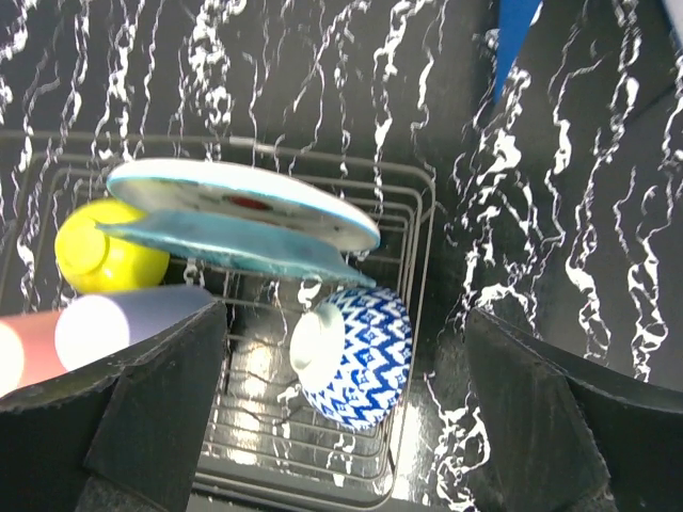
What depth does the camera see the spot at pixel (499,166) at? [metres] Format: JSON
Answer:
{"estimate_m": 0.411}
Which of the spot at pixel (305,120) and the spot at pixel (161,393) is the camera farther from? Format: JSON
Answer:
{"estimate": "spot at pixel (305,120)"}
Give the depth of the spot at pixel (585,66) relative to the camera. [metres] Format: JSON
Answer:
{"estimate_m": 0.407}
